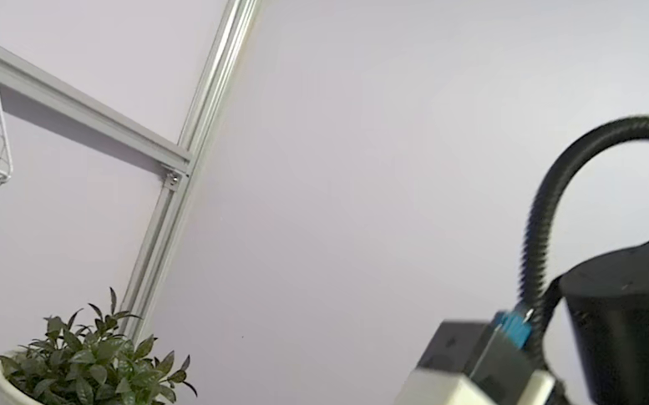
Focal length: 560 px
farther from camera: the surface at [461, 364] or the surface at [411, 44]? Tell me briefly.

The surface at [411, 44] is the more distant one.

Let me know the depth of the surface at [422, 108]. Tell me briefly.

Close to 810 mm.

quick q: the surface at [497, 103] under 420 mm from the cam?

nope

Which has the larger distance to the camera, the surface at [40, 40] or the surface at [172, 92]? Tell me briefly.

The surface at [172, 92] is the farther one.

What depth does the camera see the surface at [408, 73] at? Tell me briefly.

Roughly 825 mm from the viewpoint.

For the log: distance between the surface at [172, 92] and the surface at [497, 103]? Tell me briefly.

Close to 438 mm.

